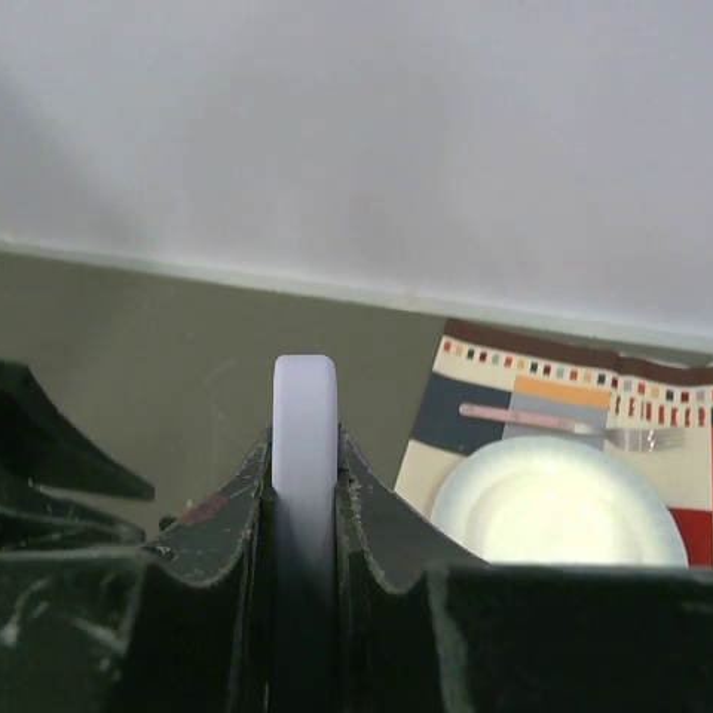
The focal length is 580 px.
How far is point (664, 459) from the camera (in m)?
0.562
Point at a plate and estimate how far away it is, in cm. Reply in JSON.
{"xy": [535, 498], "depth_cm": 54.3}
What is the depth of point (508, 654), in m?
0.031
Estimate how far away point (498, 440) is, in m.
0.602
